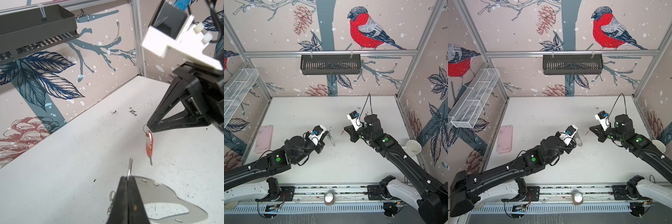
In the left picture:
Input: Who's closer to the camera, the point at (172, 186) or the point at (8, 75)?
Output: The point at (172, 186).
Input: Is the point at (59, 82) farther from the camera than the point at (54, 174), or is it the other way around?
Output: The point at (59, 82).
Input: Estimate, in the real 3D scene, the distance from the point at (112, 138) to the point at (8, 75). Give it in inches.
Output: 17.1 inches.
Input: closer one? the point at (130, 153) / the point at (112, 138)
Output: The point at (130, 153).
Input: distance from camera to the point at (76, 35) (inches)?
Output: 17.7 inches.
